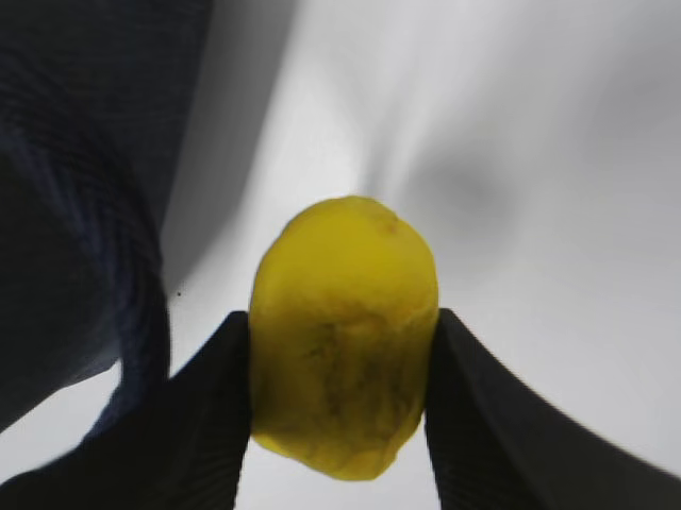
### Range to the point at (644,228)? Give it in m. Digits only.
0.181

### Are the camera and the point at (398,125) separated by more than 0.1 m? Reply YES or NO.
YES

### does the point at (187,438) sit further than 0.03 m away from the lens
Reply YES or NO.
YES

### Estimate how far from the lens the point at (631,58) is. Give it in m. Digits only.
0.168

